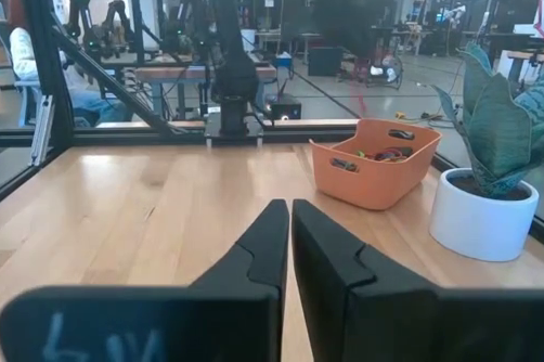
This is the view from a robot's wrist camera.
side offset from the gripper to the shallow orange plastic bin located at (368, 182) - 5.7 inches right
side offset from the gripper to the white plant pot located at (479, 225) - 9.0 inches right
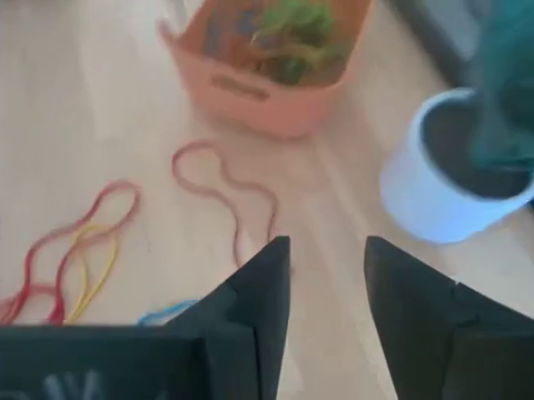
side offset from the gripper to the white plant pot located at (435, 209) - 3.8 inches right
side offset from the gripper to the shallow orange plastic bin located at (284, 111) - 0.5 inches left
